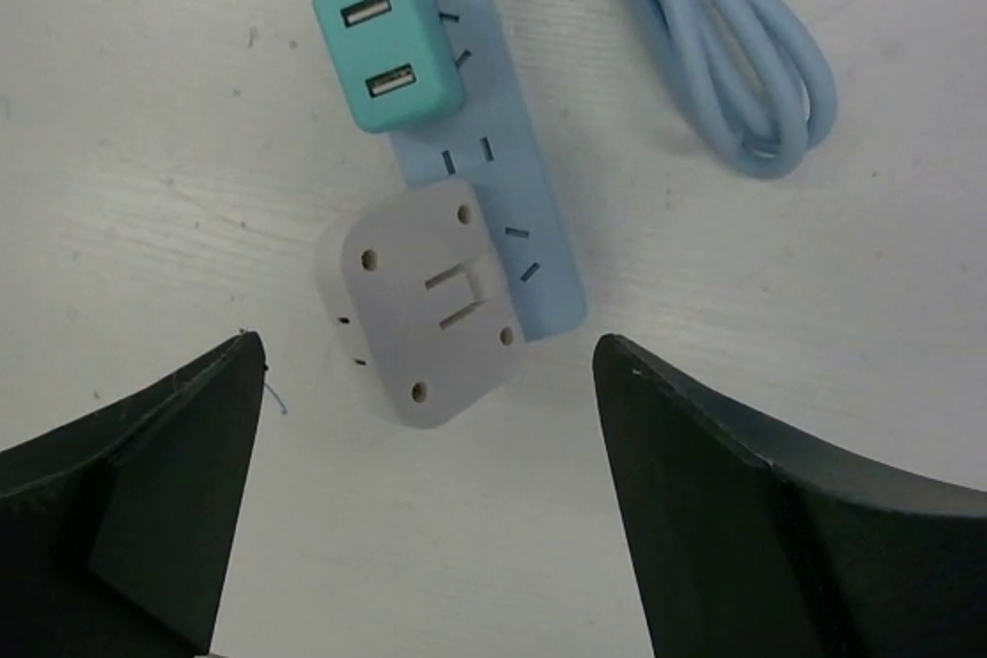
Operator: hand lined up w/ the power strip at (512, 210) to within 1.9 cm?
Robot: No
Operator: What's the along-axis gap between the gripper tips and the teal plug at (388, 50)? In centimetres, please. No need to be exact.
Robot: Close to 7 cm.
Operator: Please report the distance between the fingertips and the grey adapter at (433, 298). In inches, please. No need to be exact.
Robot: 2 in, roughly.
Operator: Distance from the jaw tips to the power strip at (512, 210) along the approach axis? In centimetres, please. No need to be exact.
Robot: Estimated 8 cm.
